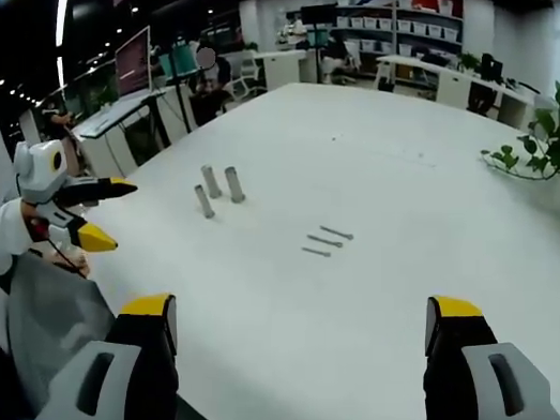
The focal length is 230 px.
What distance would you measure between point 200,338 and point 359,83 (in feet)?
15.540

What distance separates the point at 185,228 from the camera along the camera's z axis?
1.211 feet

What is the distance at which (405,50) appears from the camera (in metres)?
3.462

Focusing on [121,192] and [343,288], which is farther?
[121,192]

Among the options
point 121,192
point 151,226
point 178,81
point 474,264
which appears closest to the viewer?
point 474,264

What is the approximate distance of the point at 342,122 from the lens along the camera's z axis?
61.2 cm

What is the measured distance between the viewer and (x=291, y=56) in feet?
9.935

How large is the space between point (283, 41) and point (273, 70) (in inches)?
68.11

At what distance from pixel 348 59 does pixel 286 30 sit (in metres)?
1.484

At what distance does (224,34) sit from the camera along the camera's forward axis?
4.067m

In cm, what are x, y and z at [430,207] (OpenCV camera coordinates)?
(25.8, -0.2, 32.8)

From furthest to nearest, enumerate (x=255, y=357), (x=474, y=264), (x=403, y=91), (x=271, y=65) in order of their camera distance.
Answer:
(x=403, y=91) → (x=271, y=65) → (x=474, y=264) → (x=255, y=357)

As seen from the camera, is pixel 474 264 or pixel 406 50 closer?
pixel 474 264

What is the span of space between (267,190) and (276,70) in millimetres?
3504

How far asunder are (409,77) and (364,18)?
1744 millimetres

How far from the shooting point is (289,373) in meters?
0.191

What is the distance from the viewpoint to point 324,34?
307.9 centimetres

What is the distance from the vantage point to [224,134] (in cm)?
64.5

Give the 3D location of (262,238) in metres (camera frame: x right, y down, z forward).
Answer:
(-0.025, 0.042, 0.334)

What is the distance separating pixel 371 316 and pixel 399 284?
0.190 feet

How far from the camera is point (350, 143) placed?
1.690ft

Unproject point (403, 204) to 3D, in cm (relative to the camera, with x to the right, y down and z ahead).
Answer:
(20.8, -0.8, 34.5)
